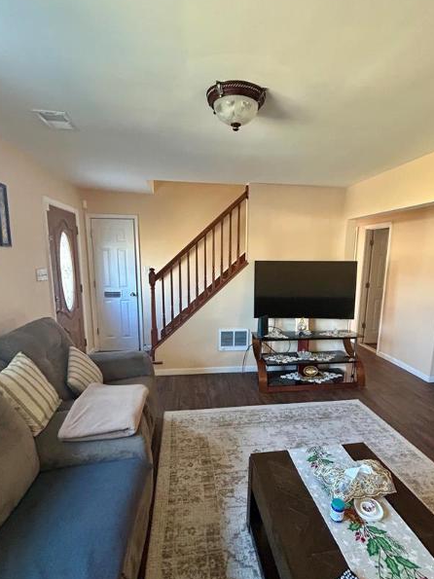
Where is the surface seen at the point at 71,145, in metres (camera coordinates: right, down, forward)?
(-1.16, -1.14, 2.66)

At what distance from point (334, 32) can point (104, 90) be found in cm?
116

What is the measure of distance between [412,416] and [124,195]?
15.3 feet

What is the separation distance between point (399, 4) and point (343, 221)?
311cm

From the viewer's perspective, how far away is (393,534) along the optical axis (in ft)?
3.60

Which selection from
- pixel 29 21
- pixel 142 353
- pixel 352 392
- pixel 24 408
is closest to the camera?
pixel 29 21

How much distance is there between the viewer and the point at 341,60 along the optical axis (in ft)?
4.60

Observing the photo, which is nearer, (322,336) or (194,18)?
(194,18)

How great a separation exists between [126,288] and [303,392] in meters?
3.13

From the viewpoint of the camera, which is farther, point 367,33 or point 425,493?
point 425,493

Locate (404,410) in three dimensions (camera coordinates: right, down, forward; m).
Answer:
(1.89, 1.22, 2.89)

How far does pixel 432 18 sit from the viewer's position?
3.74ft

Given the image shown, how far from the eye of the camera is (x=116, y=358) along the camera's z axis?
264 cm

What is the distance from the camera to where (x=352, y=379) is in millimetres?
3540

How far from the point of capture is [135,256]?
4.94 m

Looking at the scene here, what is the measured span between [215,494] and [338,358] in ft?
7.50

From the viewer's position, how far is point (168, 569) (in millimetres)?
1410

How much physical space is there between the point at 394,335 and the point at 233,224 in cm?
291

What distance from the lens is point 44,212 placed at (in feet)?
11.1

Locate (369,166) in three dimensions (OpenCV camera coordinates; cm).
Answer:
(149, -118, 300)

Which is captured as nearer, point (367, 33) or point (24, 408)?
point (367, 33)

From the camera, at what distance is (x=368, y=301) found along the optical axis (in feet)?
16.5

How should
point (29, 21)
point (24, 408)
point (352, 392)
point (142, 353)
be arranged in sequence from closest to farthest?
point (29, 21), point (24, 408), point (142, 353), point (352, 392)
